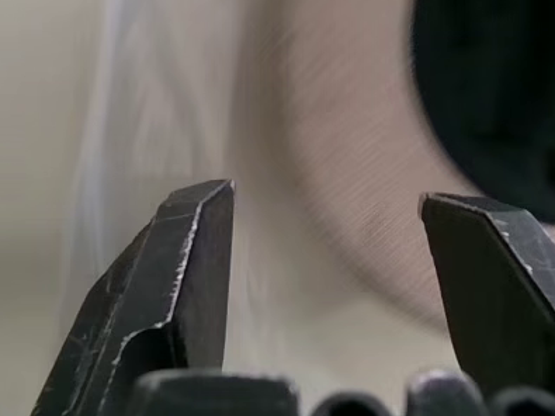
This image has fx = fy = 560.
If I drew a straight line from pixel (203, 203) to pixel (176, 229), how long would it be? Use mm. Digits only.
9
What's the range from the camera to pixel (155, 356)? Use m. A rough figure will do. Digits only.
0.06
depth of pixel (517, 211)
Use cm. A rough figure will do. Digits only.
8
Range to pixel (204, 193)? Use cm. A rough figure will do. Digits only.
9
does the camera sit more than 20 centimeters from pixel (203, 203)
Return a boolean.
false
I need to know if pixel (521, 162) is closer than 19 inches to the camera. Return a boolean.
true
